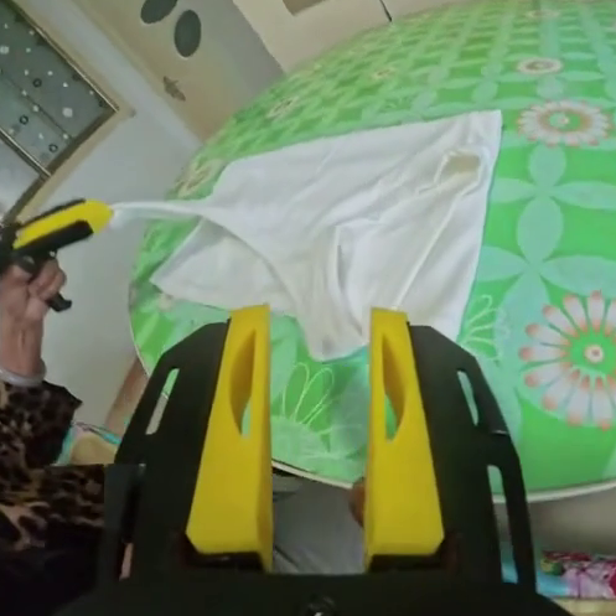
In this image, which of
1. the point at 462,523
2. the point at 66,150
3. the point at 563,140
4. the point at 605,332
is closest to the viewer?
the point at 462,523

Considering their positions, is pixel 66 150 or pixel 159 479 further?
pixel 66 150

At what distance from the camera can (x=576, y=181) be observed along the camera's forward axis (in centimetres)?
20.9

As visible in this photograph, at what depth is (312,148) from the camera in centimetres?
43.4

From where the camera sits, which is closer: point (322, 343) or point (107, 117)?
point (322, 343)

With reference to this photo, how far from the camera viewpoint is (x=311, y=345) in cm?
24.5

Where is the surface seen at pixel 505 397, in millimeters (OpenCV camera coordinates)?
(104, 44, 161)

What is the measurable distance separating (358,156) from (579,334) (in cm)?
28.8

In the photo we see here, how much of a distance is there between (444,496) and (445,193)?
0.26 metres

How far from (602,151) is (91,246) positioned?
7.326ft

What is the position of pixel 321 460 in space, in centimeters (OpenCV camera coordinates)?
(0.8, 9.1, 19.7)

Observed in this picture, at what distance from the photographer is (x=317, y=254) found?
291mm

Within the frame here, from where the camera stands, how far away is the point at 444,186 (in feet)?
0.88

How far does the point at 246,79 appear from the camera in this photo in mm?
1863

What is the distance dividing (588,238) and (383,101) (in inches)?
14.32

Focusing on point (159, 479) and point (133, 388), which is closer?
point (159, 479)

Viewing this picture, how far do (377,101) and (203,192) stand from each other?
31.8 cm

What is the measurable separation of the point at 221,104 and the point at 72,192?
1.06m

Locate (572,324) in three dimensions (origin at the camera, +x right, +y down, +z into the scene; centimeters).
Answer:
(14.8, 0.4, 16.2)

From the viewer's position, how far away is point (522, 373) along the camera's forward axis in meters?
0.16

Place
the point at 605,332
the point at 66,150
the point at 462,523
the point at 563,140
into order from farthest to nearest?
the point at 66,150 → the point at 563,140 → the point at 605,332 → the point at 462,523

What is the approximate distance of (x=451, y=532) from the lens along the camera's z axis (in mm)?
55

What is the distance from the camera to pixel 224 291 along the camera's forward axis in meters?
0.35
